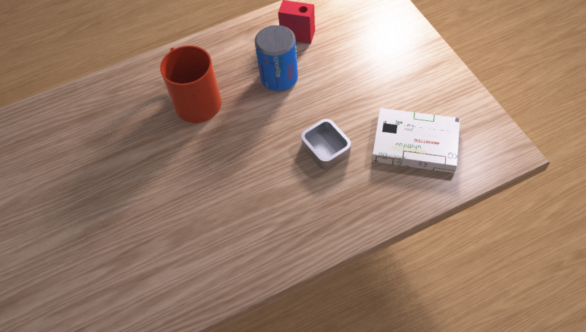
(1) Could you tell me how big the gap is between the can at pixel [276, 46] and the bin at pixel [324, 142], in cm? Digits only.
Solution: 11.2
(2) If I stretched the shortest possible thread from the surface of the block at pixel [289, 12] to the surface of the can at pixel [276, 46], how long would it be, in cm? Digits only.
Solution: 6.3
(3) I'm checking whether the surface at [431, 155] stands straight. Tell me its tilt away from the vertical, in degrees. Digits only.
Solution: 90
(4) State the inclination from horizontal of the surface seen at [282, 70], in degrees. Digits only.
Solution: 90
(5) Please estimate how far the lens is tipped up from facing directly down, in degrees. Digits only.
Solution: 31
